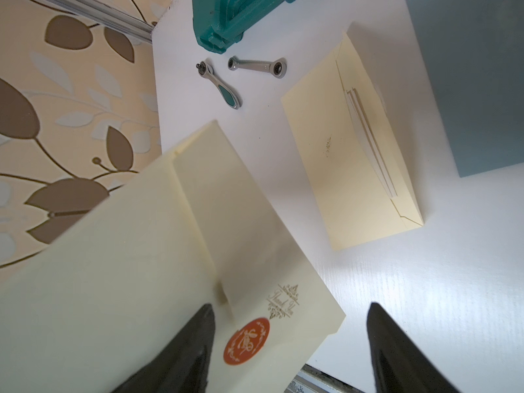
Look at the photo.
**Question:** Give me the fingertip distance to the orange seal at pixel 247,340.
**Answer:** Around 3.3 centimetres.

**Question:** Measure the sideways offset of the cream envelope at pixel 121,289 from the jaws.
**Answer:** Left: 6.1 centimetres.

